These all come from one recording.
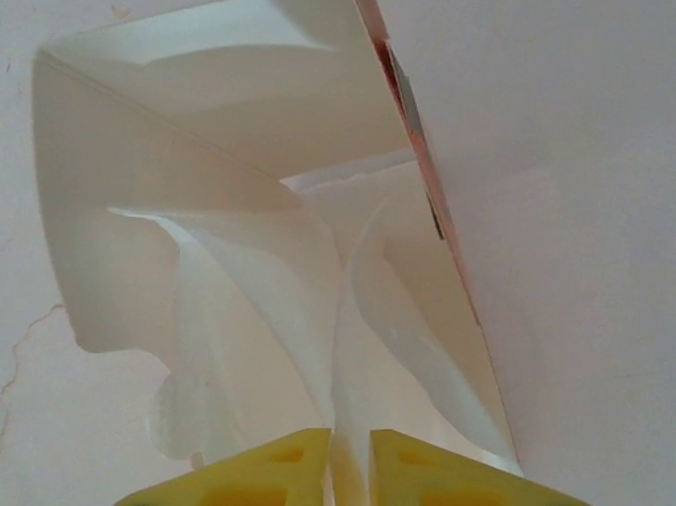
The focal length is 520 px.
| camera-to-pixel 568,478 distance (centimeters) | 18.3 |
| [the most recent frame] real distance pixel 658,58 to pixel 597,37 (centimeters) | 2.3 |
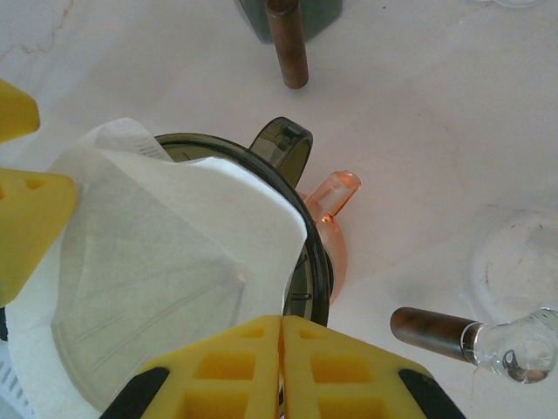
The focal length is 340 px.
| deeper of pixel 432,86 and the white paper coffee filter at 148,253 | pixel 432,86 |
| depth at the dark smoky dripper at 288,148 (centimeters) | 12.1 |
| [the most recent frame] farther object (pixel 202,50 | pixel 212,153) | pixel 202,50 |
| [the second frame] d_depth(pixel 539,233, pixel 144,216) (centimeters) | 11.1 |
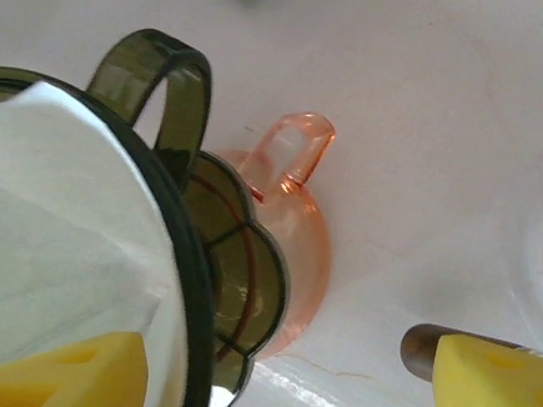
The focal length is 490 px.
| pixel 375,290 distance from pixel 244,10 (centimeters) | 15.9 |
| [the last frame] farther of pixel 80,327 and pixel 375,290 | pixel 375,290 |
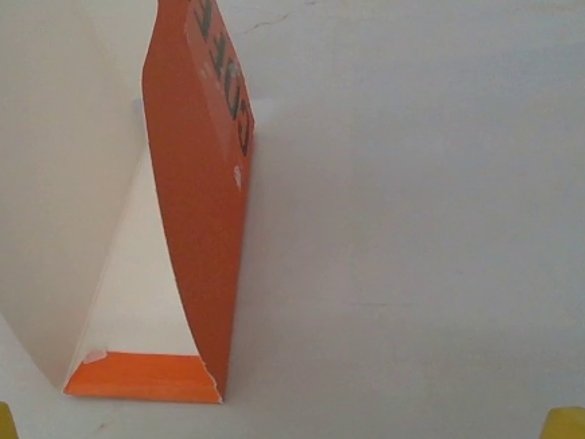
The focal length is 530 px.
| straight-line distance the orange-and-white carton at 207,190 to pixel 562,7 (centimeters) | 24.2 |
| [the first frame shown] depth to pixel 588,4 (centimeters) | 19.5 |
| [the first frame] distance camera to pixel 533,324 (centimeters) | 18.8 |
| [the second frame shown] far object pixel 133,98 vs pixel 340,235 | pixel 133,98 |
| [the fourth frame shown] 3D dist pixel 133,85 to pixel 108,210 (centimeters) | 6.3 |
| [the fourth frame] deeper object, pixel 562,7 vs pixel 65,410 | pixel 562,7 |
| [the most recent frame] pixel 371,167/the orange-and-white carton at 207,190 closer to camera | orange-and-white carton at 207,190 |
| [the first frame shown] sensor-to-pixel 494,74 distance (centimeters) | 19.7 |
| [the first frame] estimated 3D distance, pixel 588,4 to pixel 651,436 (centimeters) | 16.1 |
